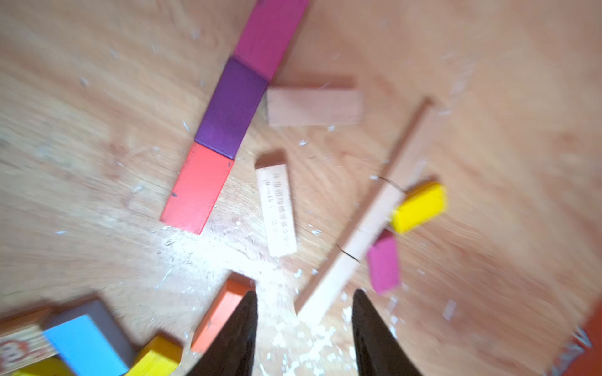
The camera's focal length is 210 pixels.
> What is the longest measurement of the orange block at column 205, row 170 (cm)?
Approx. 6.1 cm.
> Compute the depth of the plain wooden block at column 295, row 106 in camera coordinates. Measure in cm.
Approx. 16.7 cm.
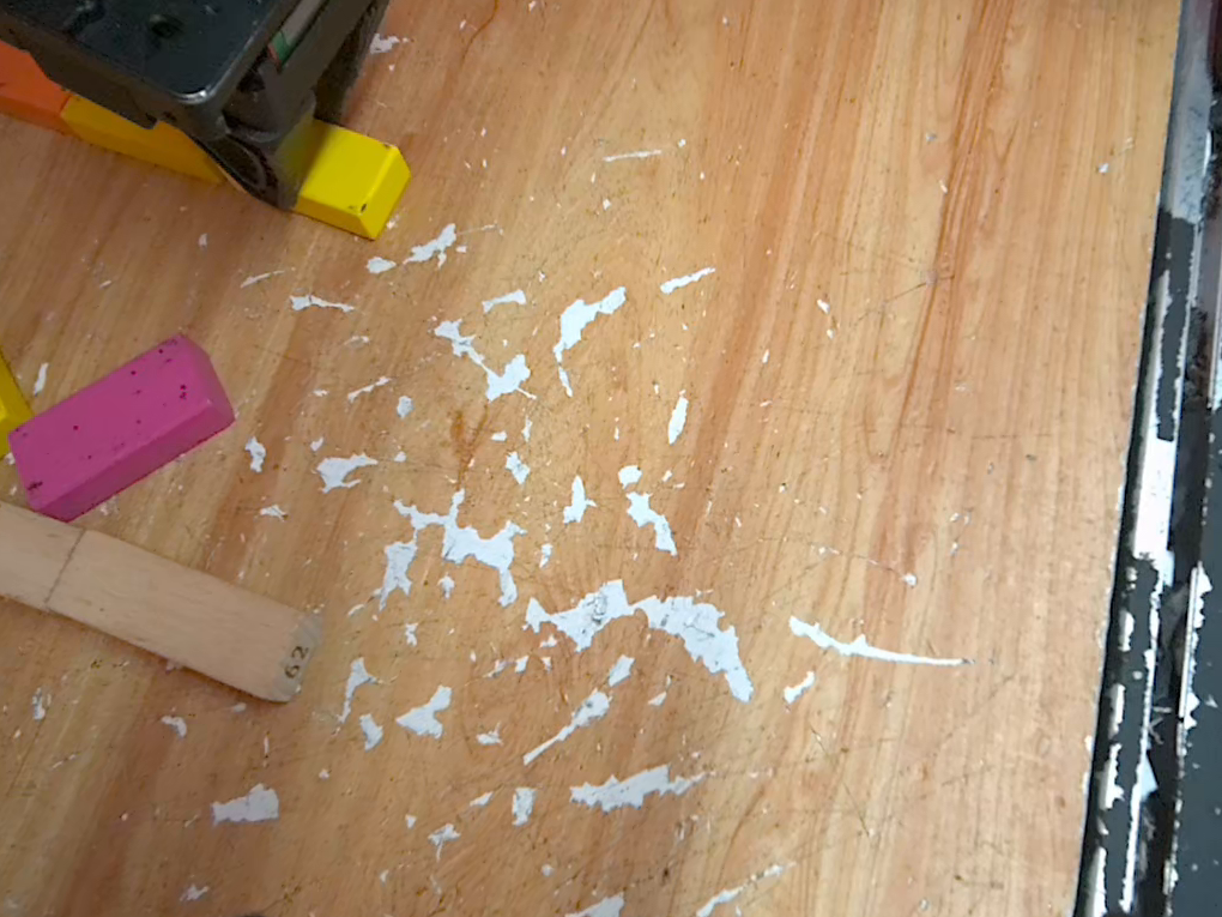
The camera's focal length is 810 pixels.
> Compute the depth of the magenta block at column 152, row 410 in camera coordinates. Measure in cm.
Approx. 25.3 cm.
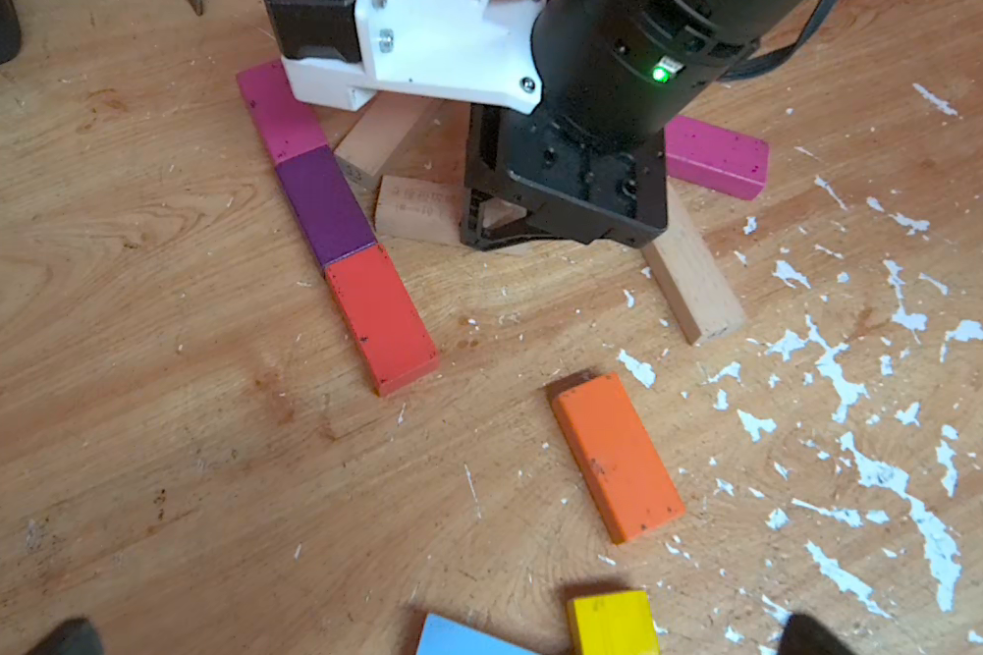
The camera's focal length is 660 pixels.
> Compute the depth of the plain block at column 311, row 179 in camera coordinates. Measure in cm.
Approx. 32.0 cm.
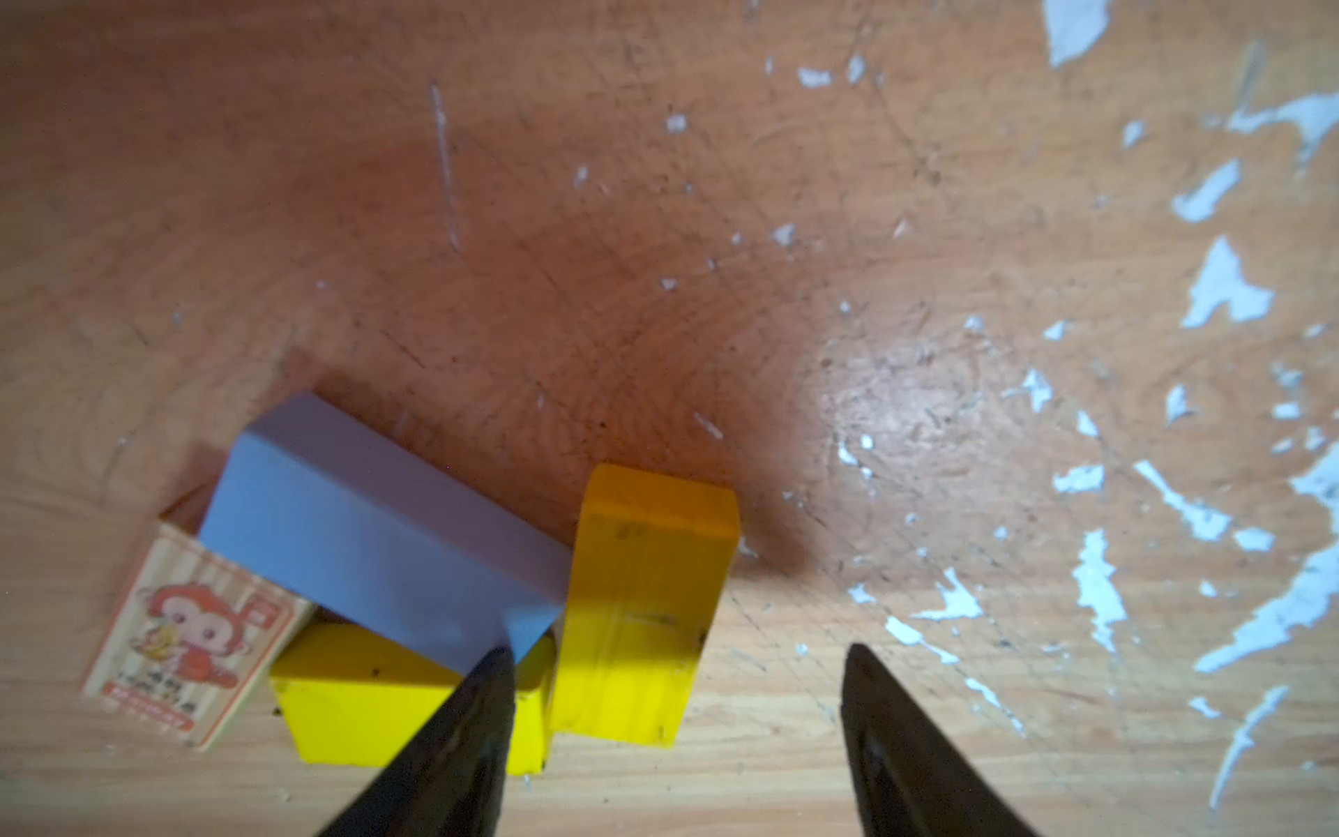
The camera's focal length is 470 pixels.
> Compute the depth of the yellow block at column 657, row 530 in camera coordinates. Measure in cm.
Approx. 8.3 cm.
